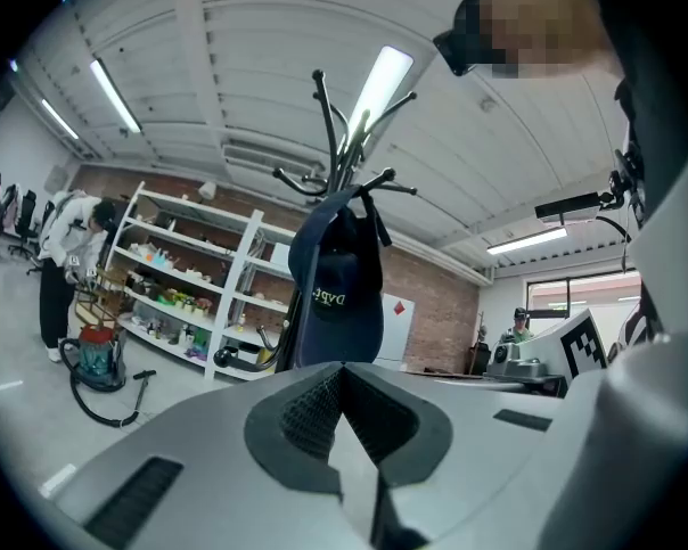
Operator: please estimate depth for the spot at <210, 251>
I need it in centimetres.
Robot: 195.2 cm
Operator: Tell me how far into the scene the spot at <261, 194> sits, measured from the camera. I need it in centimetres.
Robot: 235.7 cm
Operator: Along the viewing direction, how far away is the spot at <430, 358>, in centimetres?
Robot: 295.8 cm
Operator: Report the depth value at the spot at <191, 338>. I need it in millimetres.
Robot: 1562 mm
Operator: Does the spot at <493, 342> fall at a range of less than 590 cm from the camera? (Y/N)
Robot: Y
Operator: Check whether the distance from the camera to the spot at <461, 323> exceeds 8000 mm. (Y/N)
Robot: N
